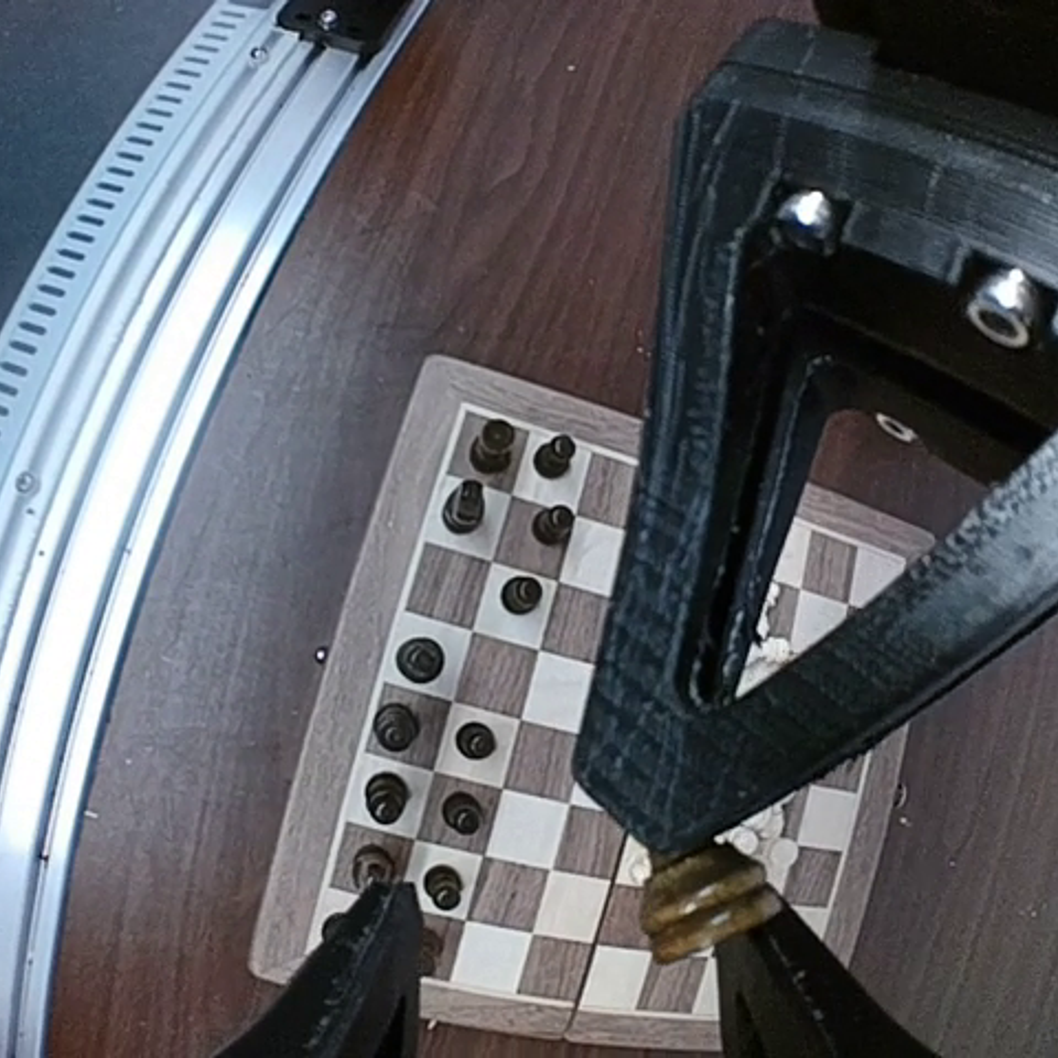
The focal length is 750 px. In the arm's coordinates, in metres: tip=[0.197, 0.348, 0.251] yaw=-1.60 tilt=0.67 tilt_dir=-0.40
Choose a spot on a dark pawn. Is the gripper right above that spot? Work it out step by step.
Dark pawn: pixel (554, 457)
Going straight down, the gripper lands at: (427, 761)
Error right in the picture ≈ 0.053 m
Error up in the picture ≈ 0.128 m
Picture right, in the arm's axes = (cos(yaw), sin(yaw)) = (cos(-1.60), sin(-1.60)) = (-0.029, -1.000)
Picture up, in the arm's axes = (-sin(yaw), cos(yaw)) = (1.000, -0.029)
Move = error right × picture right + error up × picture up = 0.053 × (-0.029, -1.000) + 0.128 × (1.000, -0.029) = (0.126, -0.057) m
New position = tip + move = (0.197, 0.348) + (0.126, -0.057) = (0.323, 0.291) m
Distance to move = √(0.126² + (-0.057)²) = 0.138 m
Lined up (within 0.02 m)? 0.138 ≥ 0.02, so no
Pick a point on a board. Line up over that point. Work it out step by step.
Board: pixel (538, 953)
Going straight down, the gripper lands at: (427, 761)
Error right in the picture ≈ 0.046 m
Error up in the picture ≈ -0.089 m
Picture right, in the arm's axes = (cos(yaw), sin(yaw)) = (cos(-1.60), sin(-1.60)) = (-0.029, -1.000)
Picture up, in the arm's axes = (-sin(yaw), cos(yaw)) = (1.000, -0.029)
Move = error right × picture right + error up × picture up = 0.046 × (-0.029, -1.000) + (-0.089) × (1.000, -0.029) = (-0.090, -0.043) m
New position = tip + move = (0.197, 0.348) + (-0.090, -0.043) = (0.107, 0.305) m
Distance to move = √((-0.090)² + (-0.043)²) = 0.100 m
Lined up before moving (within 0.02 m)? 0.100 ≥ 0.02, so no
